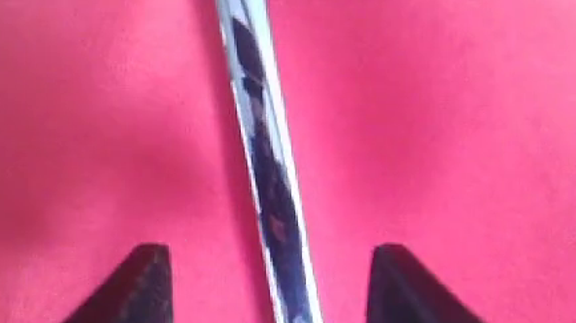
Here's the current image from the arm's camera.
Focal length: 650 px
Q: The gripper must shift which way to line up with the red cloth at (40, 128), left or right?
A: left
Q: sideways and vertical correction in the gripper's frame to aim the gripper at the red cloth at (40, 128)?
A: left 1.9 in, then up 0.9 in
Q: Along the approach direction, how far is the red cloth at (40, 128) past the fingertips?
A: 1.1 in
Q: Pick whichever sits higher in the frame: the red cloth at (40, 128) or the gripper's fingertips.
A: the red cloth at (40, 128)
